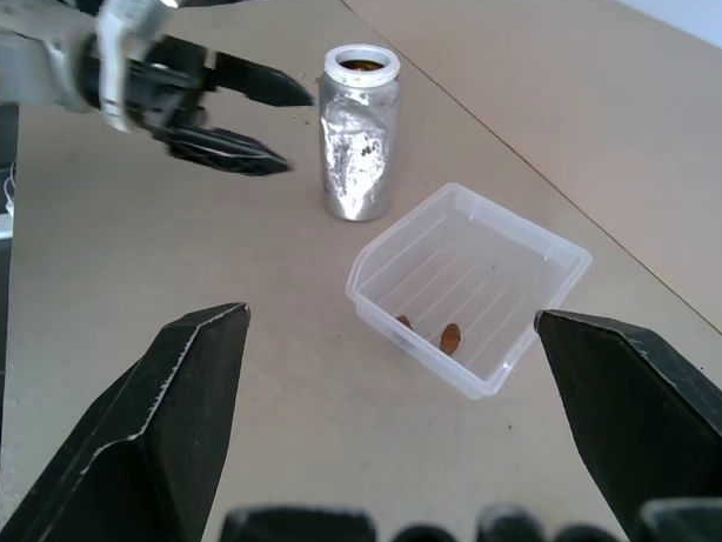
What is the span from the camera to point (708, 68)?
0.551 metres

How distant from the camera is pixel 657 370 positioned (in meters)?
0.068

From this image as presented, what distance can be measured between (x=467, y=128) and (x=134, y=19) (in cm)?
29.9

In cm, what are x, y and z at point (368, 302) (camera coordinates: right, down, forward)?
(0.4, 1.8, 26.9)

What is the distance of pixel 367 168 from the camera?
322 mm

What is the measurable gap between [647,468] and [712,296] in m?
0.314

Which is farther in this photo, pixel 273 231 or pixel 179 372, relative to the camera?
pixel 273 231

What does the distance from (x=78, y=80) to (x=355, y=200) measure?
0.183m

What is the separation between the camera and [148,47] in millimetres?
252

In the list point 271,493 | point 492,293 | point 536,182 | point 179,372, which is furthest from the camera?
point 536,182

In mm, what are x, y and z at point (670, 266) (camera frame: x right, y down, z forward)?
(222, -3, 333)

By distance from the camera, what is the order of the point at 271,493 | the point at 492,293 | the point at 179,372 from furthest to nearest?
the point at 492,293 > the point at 271,493 > the point at 179,372

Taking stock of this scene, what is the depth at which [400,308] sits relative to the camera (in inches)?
11.50

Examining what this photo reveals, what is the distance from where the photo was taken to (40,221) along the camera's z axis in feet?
1.082

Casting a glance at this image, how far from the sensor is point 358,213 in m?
0.345

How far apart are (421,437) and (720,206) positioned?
327mm

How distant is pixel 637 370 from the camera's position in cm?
7.0

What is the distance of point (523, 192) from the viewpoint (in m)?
0.383

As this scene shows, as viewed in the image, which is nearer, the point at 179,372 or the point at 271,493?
the point at 179,372

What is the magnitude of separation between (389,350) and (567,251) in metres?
0.121

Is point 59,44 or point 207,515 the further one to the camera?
point 59,44

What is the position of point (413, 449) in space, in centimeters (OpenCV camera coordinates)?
(2.7, 9.1, 23.7)
